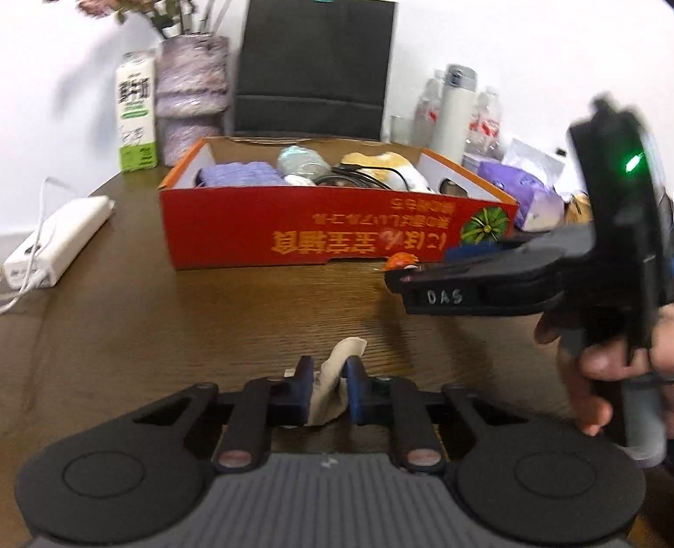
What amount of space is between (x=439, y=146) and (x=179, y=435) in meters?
0.598

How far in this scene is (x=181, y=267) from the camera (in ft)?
0.786

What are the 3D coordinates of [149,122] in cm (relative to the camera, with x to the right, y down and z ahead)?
(-32.6, -27.0, 45.4)

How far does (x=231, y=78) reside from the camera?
1.559 feet

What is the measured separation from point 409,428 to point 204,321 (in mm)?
165

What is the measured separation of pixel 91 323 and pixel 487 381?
10.60 inches

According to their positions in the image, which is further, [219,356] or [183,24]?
[183,24]

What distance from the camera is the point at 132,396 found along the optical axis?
140 millimetres

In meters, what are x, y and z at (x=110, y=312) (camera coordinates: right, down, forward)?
(-0.163, 0.026, 0.189)

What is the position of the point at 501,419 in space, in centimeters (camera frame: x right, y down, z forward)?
(4.5, 3.9, 7.4)

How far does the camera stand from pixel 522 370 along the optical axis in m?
0.189

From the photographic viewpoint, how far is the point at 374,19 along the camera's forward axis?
40.5cm

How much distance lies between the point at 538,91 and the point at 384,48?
0.462m

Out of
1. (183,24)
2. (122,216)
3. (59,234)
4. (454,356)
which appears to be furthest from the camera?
(183,24)

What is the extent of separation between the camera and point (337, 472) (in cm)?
5.4

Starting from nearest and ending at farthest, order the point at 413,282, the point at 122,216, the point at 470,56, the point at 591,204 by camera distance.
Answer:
the point at 591,204, the point at 413,282, the point at 122,216, the point at 470,56

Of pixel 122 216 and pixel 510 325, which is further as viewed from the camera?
pixel 122 216

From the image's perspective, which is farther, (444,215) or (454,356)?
(444,215)

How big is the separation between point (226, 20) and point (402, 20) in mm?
340

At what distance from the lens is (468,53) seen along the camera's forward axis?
1.770 ft

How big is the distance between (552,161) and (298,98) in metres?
0.418

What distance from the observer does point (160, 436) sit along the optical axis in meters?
0.059

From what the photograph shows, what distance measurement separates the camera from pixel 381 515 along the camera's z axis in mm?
42
